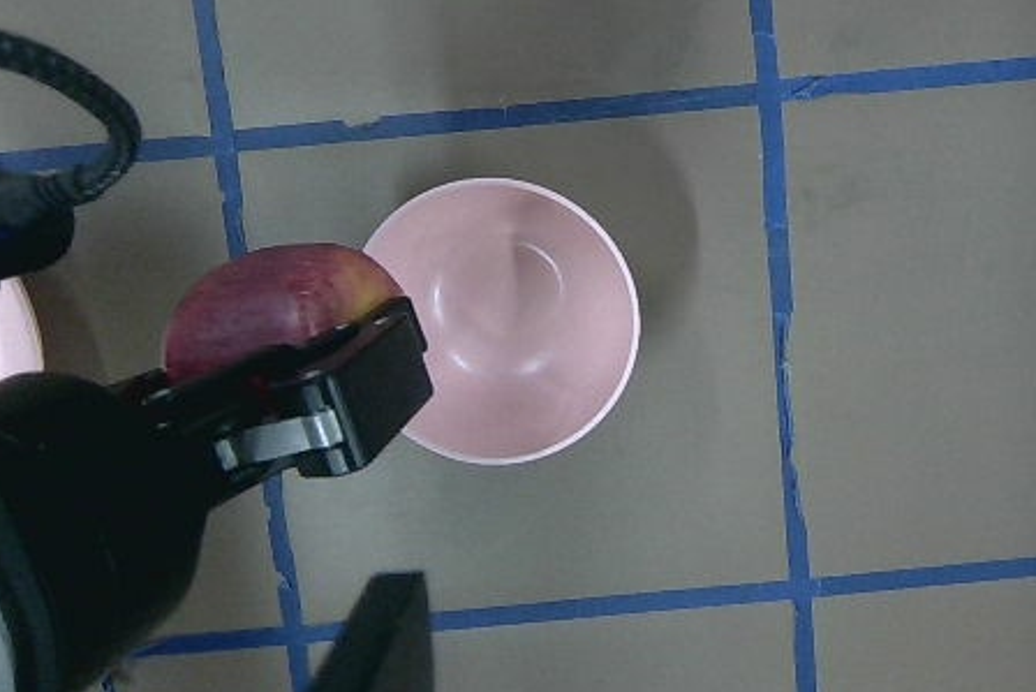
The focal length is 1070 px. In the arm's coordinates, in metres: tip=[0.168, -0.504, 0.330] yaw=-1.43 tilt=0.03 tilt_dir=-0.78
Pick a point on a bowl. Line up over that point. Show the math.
Bowl: at (519, 288)
Going straight down, the gripper lands at: (685, 270)
Gap right in the picture ≈ -0.076 m
Gap up in the picture ≈ -0.006 m
Picture right, in the arm's axes = (cos(yaw), sin(yaw)) = (cos(-1.43), sin(-1.43)) = (0.140, -0.990)
Picture up, in the arm's axes = (-sin(yaw), cos(yaw)) = (0.990, 0.140)
Move = gap right · picture right + gap up · picture up = -0.076 · (0.140, -0.990) + (-0.006) · (0.990, 0.140) = (-0.017, 0.074) m
Target = tip + move = (0.168, -0.504) + (-0.017, 0.074) = (0.151, -0.430) m
Length of the move = √((-0.017)² + 0.074²) = 0.076 m
Lined up already (within 0.02 m)? 0.076 ≥ 0.02, so no
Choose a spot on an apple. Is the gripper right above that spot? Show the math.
Apple: at (278, 295)
Going straight down, the gripper lands at: (685, 270)
Gap right in the picture ≈ -0.118 m
Gap up in the picture ≈ 0.023 m (measured parallel to the ground, though from here the point appears below the landing spot)
Picture right, in the arm's axes = (cos(yaw), sin(yaw)) = (cos(-1.43), sin(-1.43)) = (0.140, -0.990)
Picture up, in the arm's axes = (-sin(yaw), cos(yaw)) = (0.990, 0.140)
Move = gap right · picture right + gap up · picture up = -0.118 · (0.140, -0.990) + 0.023 · (0.990, 0.140) = (0.006, 0.120) m
Target = tip + move = (0.168, -0.504) + (0.006, 0.120) = (0.174, -0.384) m
Length of the move = √(0.006² + 0.120²) = 0.120 m
Lined up (within 0.02 m)? 0.120 ≥ 0.02, so no
